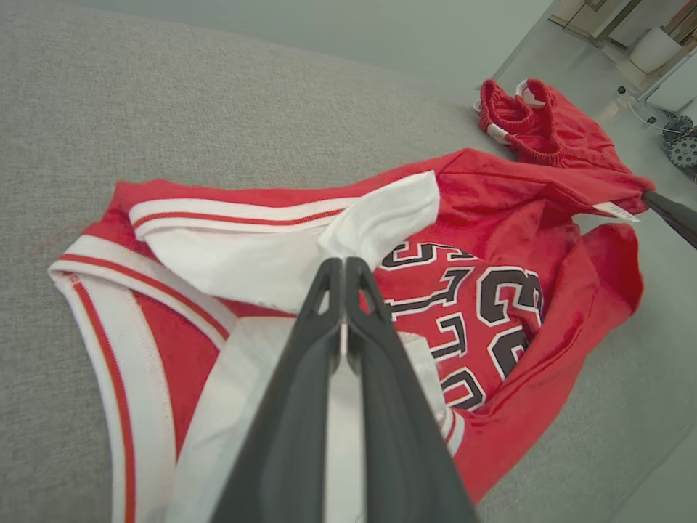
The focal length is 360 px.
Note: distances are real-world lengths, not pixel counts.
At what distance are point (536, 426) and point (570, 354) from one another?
0.056 m

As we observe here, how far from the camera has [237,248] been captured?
0.156m

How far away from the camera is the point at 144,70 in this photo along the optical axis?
222mm

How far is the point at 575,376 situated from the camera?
24.4 cm

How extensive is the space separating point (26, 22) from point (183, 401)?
26.4cm

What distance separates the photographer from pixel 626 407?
291mm

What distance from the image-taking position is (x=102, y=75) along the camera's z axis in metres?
0.202

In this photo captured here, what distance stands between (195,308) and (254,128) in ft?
0.452

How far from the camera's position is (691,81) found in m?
2.440

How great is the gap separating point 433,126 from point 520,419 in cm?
26.6

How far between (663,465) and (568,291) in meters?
0.195

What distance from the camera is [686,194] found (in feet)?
6.446

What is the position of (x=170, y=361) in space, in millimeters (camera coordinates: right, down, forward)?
(-73, 41, 142)

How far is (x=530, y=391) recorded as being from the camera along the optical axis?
21.1 centimetres

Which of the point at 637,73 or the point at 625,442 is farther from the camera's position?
the point at 637,73

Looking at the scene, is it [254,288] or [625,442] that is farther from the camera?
[625,442]

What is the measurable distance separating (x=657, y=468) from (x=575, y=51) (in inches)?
136.21

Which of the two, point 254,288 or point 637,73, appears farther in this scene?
point 637,73

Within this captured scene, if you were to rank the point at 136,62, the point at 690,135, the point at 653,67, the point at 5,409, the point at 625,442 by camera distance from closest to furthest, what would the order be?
1. the point at 5,409
2. the point at 136,62
3. the point at 625,442
4. the point at 690,135
5. the point at 653,67

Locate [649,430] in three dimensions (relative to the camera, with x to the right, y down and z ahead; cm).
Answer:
(25.5, 14.4, 30.3)

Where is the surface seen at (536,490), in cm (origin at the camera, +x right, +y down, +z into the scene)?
(11.3, 13.7, 21.5)

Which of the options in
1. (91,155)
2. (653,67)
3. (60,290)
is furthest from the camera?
(653,67)

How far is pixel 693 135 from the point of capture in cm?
205.1
